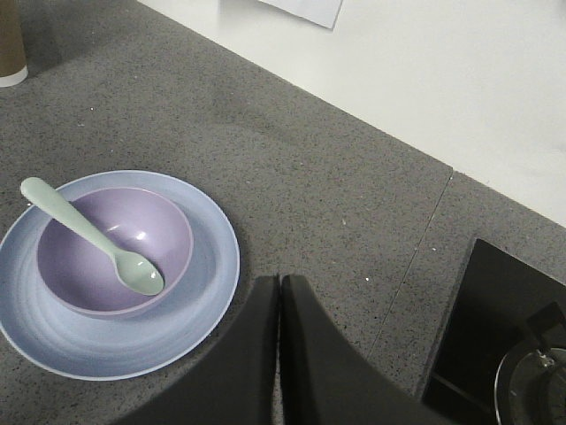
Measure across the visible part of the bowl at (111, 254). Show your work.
Real size ≈ 13.4 cm
Edge pixels: (59, 301), (172, 202)
Apparent size = sqrt((172 - 59)^2 + (301 - 202)^2) = 150 px
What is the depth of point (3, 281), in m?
0.40
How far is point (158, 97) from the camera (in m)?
0.61
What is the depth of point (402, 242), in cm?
53.1
